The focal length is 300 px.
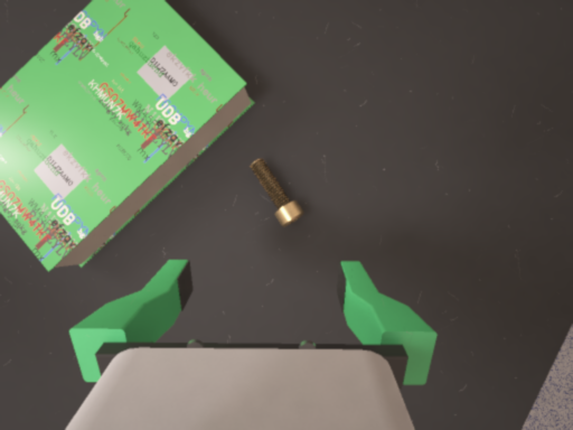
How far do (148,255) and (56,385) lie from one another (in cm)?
12.0

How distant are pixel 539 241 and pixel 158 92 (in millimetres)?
286

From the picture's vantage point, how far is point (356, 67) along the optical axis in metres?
0.23

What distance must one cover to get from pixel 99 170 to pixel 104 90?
0.189 feet

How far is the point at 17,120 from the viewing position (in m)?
0.21

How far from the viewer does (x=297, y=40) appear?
9.25 inches

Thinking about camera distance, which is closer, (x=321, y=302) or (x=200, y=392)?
(x=200, y=392)

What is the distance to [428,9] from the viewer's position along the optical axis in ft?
0.75

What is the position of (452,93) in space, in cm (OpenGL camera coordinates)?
(12.4, 9.0, -22.3)

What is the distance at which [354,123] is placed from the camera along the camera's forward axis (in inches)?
8.93

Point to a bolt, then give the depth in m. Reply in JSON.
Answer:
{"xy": [276, 194], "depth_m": 0.213}

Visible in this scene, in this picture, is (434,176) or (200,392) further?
(434,176)

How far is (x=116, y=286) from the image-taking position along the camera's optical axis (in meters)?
0.23

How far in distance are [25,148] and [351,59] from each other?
0.25 meters

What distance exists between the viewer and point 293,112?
0.23 metres

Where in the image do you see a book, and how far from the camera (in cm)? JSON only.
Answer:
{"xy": [107, 124], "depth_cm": 20.9}

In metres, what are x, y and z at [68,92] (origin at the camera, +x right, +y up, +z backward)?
(-0.155, 0.087, -0.213)

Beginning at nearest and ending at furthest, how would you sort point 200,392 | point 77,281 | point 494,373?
point 200,392
point 494,373
point 77,281

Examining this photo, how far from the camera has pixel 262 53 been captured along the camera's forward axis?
0.24 meters
